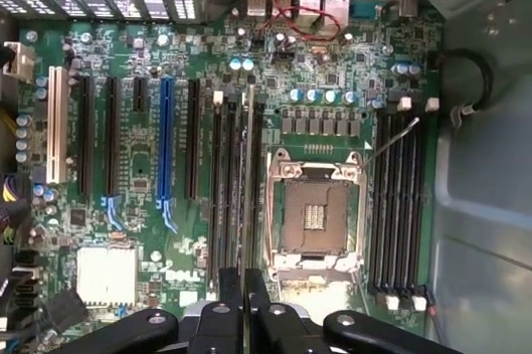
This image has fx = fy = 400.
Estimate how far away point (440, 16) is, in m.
0.298
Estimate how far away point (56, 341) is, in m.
0.308
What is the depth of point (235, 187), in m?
0.302
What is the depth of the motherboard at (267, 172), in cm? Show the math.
Actual size ≈ 31.1 cm
Edge pixels: (28, 183), (434, 165)
Apparent size = √((434 − 28)² + (183 − 165)²) = 406 px
Distance from the camera = focal length × actual size ÷ apparent size = 400 × 31.1 ÷ 406 = 30.6 cm
